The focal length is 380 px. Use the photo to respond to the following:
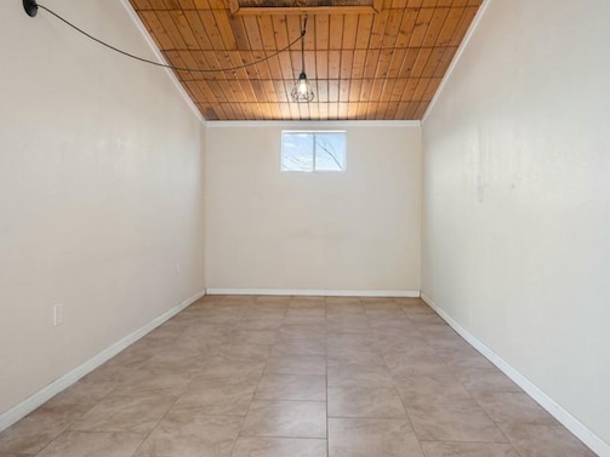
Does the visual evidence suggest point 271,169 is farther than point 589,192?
Yes

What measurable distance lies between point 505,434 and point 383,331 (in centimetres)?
183

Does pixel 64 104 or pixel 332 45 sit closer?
pixel 64 104

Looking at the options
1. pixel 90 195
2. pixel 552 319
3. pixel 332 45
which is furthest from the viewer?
pixel 332 45

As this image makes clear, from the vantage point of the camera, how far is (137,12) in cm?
323

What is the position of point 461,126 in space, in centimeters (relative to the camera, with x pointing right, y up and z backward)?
(152, 99, -368)

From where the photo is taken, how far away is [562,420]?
6.74 feet

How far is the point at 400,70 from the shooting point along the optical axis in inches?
160

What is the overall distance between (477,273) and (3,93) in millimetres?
3440

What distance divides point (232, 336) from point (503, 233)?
246cm

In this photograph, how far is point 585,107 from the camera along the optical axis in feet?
6.09

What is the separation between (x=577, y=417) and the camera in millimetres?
1934

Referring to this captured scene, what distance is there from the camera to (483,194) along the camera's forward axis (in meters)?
3.13

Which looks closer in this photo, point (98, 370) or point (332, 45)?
point (98, 370)

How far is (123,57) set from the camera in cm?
313

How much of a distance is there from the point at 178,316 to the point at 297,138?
2.85m

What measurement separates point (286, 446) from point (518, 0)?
3.05 meters

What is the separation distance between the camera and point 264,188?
5.46 meters

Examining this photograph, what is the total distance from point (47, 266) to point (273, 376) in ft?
5.17

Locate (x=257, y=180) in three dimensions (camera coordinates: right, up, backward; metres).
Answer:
(-0.67, 0.70, -5.46)

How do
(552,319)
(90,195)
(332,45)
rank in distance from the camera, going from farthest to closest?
(332,45), (90,195), (552,319)

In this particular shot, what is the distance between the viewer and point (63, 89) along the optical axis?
241 centimetres

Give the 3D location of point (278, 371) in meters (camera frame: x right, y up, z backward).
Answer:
(-0.19, -1.01, -2.77)
